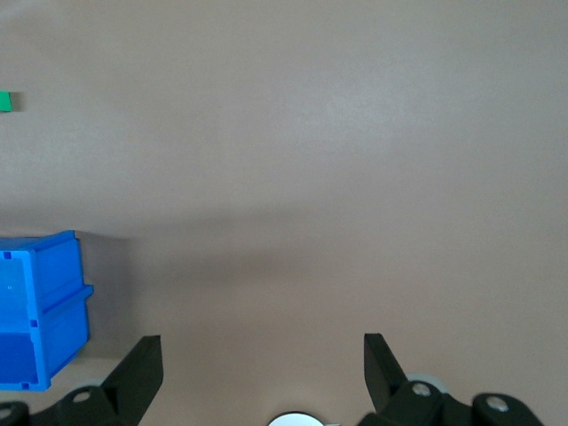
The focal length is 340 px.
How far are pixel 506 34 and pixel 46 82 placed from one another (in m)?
0.830

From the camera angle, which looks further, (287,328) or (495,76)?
(287,328)

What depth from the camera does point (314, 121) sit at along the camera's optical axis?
625 mm

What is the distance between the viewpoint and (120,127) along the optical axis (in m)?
0.648

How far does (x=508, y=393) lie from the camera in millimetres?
696

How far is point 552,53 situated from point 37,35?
0.912 m

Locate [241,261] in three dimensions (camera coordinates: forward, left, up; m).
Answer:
(0.680, 0.088, -0.093)

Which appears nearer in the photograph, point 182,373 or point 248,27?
point 248,27

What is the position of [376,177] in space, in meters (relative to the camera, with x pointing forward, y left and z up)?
(0.636, -0.168, 0.069)

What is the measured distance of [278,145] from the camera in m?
0.637

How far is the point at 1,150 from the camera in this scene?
26.31 inches

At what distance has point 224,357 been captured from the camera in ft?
2.364

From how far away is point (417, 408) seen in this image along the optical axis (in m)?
0.095

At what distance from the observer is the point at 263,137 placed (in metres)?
0.636

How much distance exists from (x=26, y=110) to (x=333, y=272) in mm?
668

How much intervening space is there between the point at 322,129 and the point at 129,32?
1.283ft
